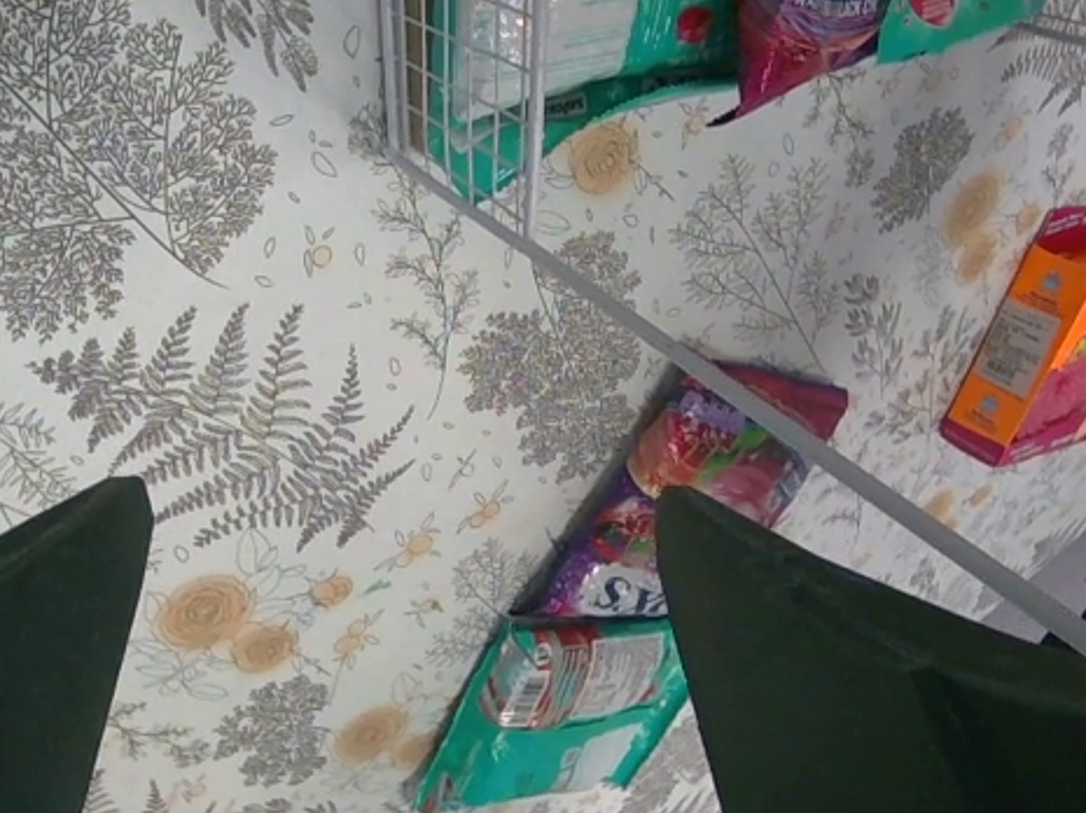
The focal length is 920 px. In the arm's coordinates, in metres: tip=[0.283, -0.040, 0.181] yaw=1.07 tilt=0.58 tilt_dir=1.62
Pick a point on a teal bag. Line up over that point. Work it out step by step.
Teal bag: pixel (568, 706)
Going straight down, the gripper lands at: (133, 180)
Gap right in the picture ≈ 0.174 m
Gap up in the picture ≈ -0.315 m
Picture right, in the arm's axes = (cos(yaw), sin(yaw)) = (cos(1.07), sin(1.07)) = (0.480, 0.877)
Picture up, in the arm's axes = (-sin(yaw), cos(yaw)) = (-0.877, 0.480)
Move = gap right · picture right + gap up · picture up = 0.174 · (0.480, 0.877) + (-0.315) · (-0.877, 0.480) = (0.360, 0.001) m
Target = tip + move = (0.283, -0.040) + (0.360, 0.001) = (0.643, -0.039) m
Distance to move = √(0.360² + 0.001²) = 0.360 m
Already lined up (within 0.02 m)? 0.360 ≥ 0.02, so no
